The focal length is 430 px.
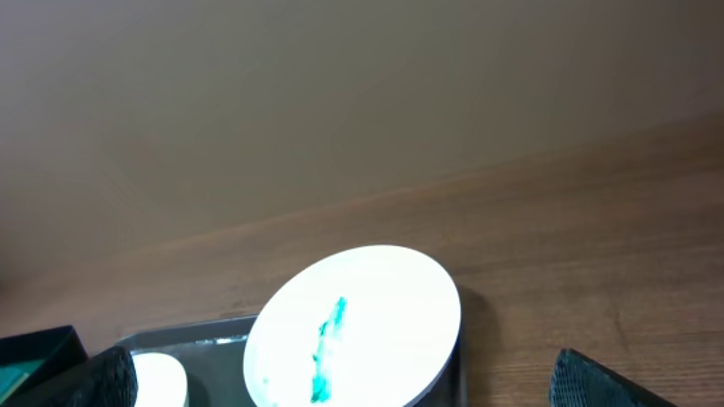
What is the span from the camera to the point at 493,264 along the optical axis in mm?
412

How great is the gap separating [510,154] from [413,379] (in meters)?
0.383

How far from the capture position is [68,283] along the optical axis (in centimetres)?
73.3

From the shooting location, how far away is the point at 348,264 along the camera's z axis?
16.39 inches

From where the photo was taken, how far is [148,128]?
0.652 meters

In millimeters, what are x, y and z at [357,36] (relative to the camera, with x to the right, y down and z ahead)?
(-6, -210, 547)

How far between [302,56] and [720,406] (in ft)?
1.718

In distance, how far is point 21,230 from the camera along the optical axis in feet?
2.618

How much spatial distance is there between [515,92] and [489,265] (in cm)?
25.4

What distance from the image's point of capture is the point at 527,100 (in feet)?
1.819

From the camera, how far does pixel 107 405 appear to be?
8.1 centimetres

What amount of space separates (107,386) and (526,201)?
0.474 metres

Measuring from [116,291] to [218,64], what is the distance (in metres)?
0.373

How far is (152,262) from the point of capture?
2.269 ft

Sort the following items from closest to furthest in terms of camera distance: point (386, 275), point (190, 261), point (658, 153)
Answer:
point (386, 275) → point (658, 153) → point (190, 261)

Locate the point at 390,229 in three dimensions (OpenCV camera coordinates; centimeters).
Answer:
(3.5, 3.2, 53.5)

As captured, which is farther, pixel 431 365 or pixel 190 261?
pixel 190 261

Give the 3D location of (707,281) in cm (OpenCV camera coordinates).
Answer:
(24.8, 5.6, 31.8)

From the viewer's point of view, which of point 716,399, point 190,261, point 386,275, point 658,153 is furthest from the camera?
point 190,261

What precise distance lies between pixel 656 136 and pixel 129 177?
0.760 meters

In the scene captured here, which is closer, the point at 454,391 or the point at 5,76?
the point at 454,391

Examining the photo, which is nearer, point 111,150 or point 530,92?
point 530,92

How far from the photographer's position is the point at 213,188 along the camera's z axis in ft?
2.252
